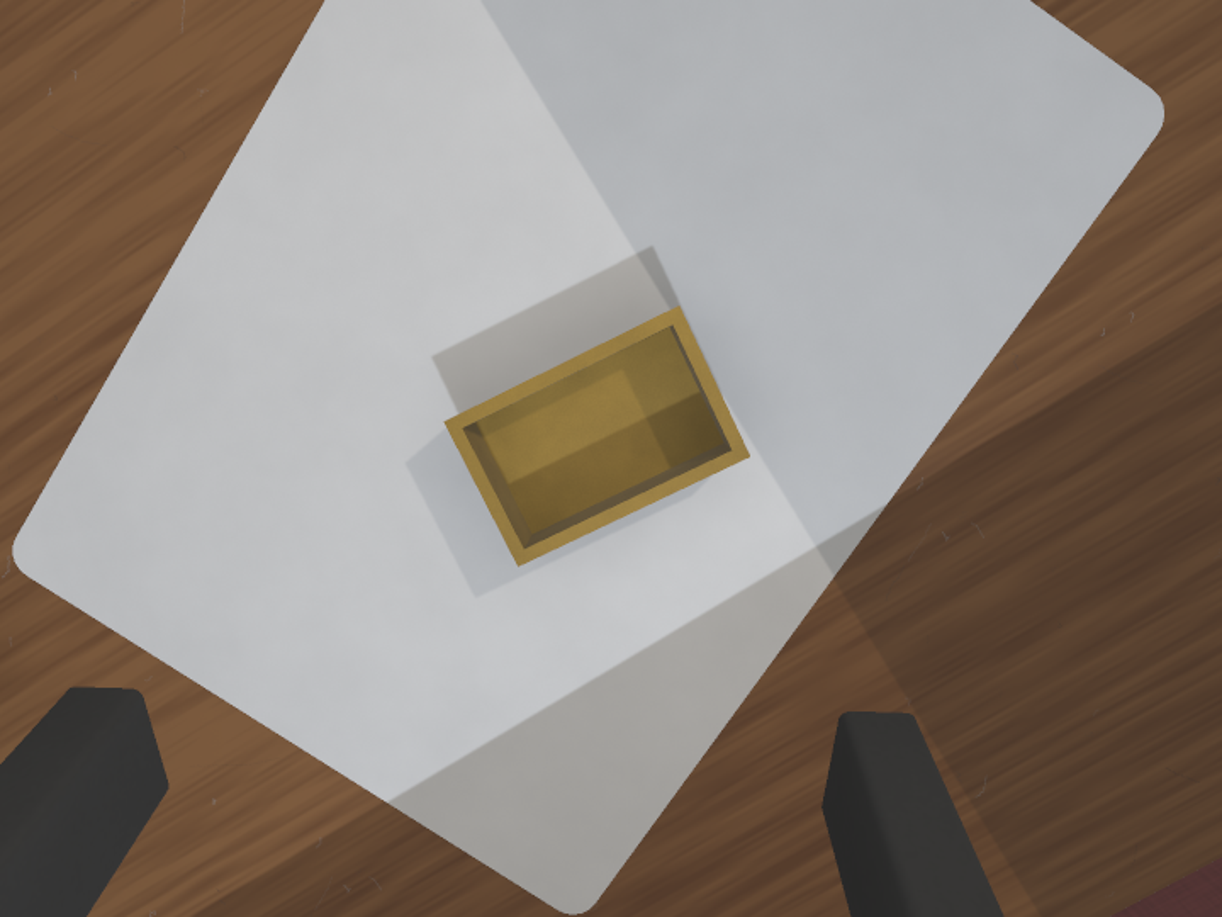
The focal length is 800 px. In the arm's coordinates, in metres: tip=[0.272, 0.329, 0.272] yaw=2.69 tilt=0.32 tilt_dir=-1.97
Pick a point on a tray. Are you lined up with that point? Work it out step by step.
Tray: pixel (598, 437)
Where the gripper would land: (593, 463)
Gap right in the image ≈ 0.002 m
Gap up in the image ≈ 0.013 m
Image right, in the arm's axes = (cos(yaw), sin(yaw)) = (cos(2.69), sin(2.69)) = (-0.900, 0.436)
Image up, in the arm's axes = (-sin(yaw), cos(yaw)) = (-0.436, -0.900)
Move = gap right × image right + gap up × image up = 0.002 × (-0.900, 0.436) + 0.013 × (-0.436, -0.900) = (-0.007, -0.011) m
New position = tip + move = (0.272, 0.329) + (-0.007, -0.011) = (0.265, 0.318) m
Length of the move = √((-0.007)² + (-0.011)²) = 0.013 m
Lined up (within 0.02 m)? 0.013 < 0.02, so yes
